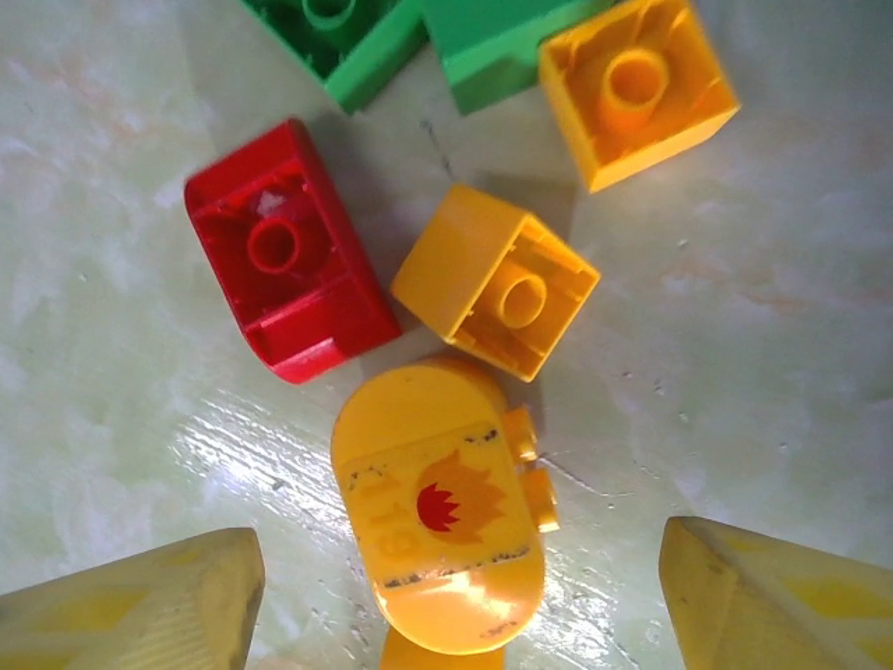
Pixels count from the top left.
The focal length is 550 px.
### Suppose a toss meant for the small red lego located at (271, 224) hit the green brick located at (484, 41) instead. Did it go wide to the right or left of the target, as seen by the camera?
right

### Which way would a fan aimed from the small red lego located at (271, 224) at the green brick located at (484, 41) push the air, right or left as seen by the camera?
right

